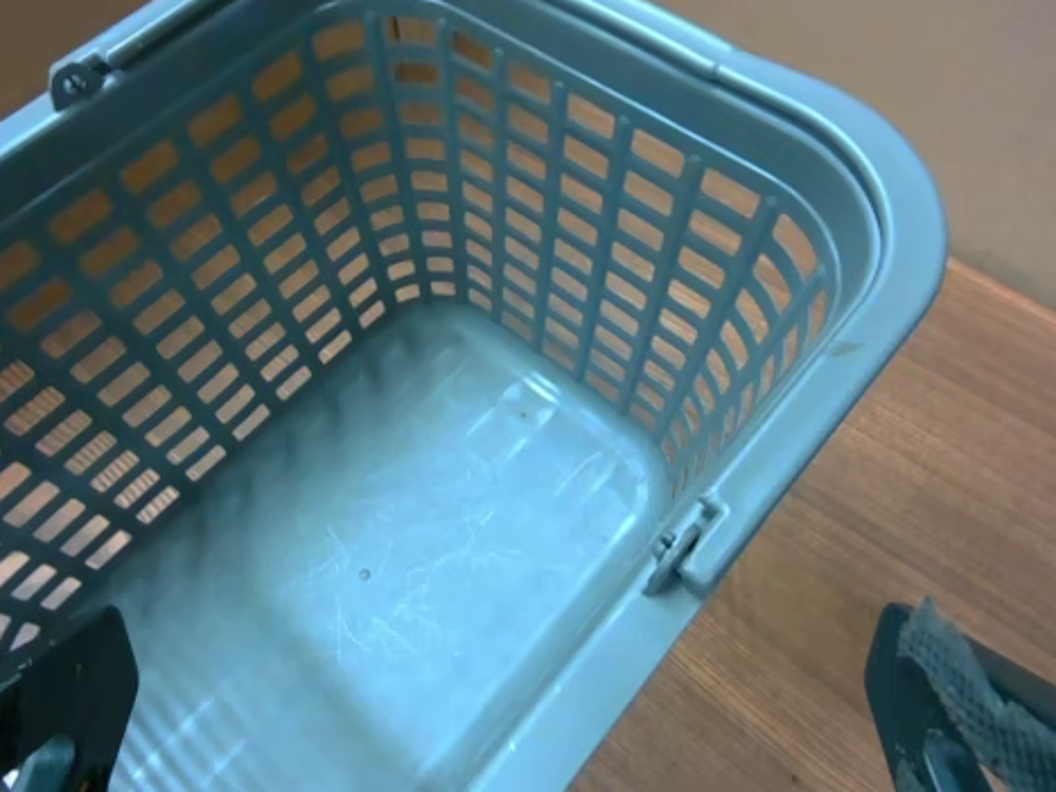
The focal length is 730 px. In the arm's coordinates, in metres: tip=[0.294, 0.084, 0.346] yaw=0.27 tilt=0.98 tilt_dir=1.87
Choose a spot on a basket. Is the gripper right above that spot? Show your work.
Basket: pixel (346, 355)
Where the gripper would land: (514, 715)
Error right in the picture: about -0.120 m
Error up in the picture: about 0.245 m
Picture right, in the arm's axes = (cos(yaw), sin(yaw)) = (cos(0.27), sin(0.27)) = (0.964, 0.267)
Picture up, in the arm's axes = (-sin(yaw), cos(yaw)) = (-0.267, 0.964)
Move = error right * picture right + error up * picture up = -0.120 * (0.964, 0.267) + 0.245 * (-0.267, 0.964) = (-0.181, 0.204) m
New position = tip + move = (0.294, 0.084) + (-0.181, 0.204) = (0.113, 0.288) m
Distance to move = sqrt((-0.181)^2 + 0.204^2) = 0.273 m
Lined up (within 0.02 m)? 0.273 >= 0.02, so no
